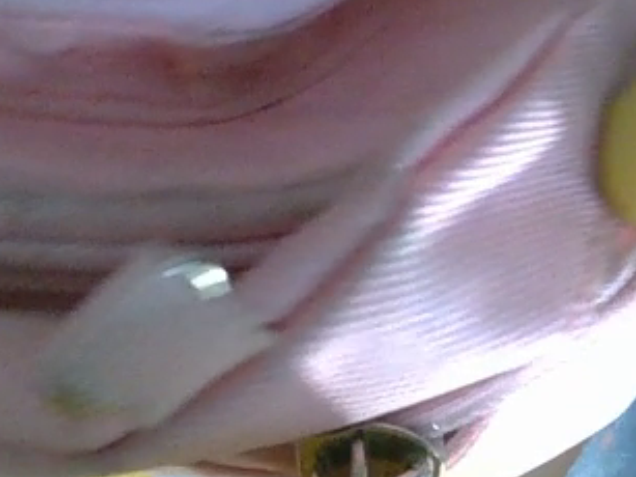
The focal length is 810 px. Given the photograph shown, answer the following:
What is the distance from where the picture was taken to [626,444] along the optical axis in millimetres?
308

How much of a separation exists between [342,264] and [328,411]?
0.60 inches

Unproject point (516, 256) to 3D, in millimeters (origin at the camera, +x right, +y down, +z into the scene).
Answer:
(20, 2, 81)

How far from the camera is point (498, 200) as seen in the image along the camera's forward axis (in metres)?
0.08

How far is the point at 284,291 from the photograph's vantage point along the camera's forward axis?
0.244 feet

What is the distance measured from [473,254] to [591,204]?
0.02 m

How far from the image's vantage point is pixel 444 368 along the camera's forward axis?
0.08 metres

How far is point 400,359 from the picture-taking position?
3.09 inches

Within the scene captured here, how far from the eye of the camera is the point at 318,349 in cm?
7.5

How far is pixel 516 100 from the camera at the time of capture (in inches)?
3.11

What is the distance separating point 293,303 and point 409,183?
0.051 ft

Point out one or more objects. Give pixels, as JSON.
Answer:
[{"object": "white tag", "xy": [137, 337]}]

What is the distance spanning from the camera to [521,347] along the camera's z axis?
84 mm

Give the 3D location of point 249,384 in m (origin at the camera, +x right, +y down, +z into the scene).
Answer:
(-0.006, 0.014, 0.076)
